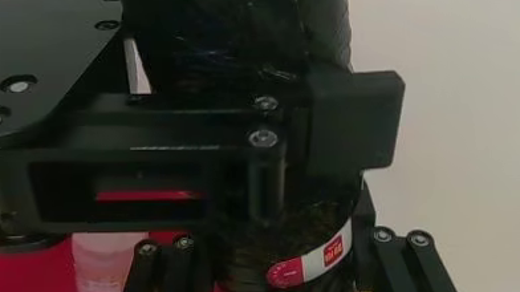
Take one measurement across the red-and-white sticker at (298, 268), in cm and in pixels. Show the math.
Actual size ≈ 2.5 cm
Edges: (270, 286), (351, 237)
Apparent size = √((351 − 270)² + (286 − 237)²) = 95 px
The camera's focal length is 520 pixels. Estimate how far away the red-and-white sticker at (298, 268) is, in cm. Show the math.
Distance from the camera = focal length × actual size / apparent size = 520 × 2.5 / 95 = 13.7 cm
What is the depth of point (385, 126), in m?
0.10
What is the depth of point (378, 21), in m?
0.30
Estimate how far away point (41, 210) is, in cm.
9.6
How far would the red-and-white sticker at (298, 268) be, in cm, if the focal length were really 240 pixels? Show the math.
Distance from the camera = focal length × actual size / apparent size = 240 × 2.5 / 95 = 6.3 cm
